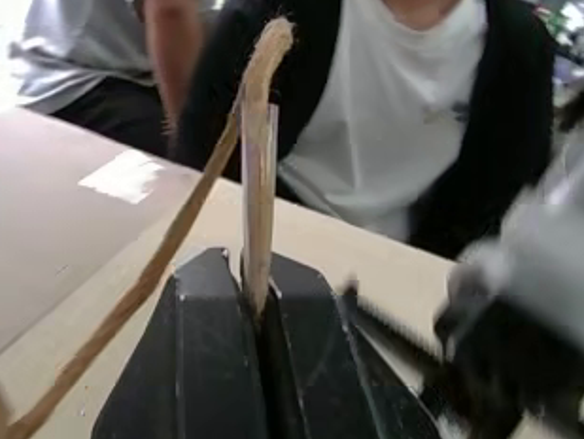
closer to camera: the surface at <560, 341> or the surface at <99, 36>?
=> the surface at <560, 341>
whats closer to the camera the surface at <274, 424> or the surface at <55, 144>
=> the surface at <274, 424>
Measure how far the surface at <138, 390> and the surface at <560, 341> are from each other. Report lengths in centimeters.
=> ~23.4 centimetres
